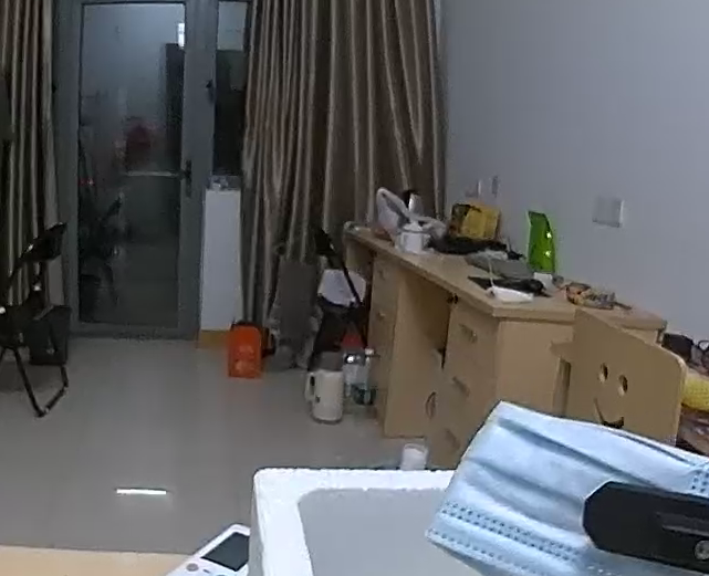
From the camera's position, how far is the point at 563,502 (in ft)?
0.61

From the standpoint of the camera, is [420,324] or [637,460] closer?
[637,460]

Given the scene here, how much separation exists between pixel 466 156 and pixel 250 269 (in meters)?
1.29

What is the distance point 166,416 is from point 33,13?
2.29 metres

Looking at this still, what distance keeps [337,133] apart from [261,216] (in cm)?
61.9

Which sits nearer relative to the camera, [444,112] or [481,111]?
[481,111]

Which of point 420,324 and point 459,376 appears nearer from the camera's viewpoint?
point 459,376

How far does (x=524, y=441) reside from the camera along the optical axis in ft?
0.67

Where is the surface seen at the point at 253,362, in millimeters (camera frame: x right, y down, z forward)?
(-488, 360, 3277)

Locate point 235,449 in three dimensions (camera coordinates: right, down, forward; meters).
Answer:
(-0.439, 0.600, 2.458)

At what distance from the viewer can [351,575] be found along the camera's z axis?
317mm

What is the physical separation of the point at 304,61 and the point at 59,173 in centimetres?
146.5

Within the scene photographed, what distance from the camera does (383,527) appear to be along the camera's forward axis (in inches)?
12.47

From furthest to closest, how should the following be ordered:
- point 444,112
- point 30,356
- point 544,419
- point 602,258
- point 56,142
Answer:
point 444,112 → point 56,142 → point 30,356 → point 602,258 → point 544,419

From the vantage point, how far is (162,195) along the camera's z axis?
3689mm

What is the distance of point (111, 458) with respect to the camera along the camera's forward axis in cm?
225.6

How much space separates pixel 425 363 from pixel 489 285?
67.3cm

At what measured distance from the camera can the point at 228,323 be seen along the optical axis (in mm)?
3818

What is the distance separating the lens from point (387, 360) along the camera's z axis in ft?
8.84

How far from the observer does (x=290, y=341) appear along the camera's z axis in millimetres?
3319

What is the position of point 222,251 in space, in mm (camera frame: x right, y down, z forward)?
(-726, -207, 3752)

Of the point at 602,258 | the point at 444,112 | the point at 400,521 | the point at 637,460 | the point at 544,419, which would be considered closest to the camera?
the point at 637,460

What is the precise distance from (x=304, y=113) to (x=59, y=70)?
1364 millimetres
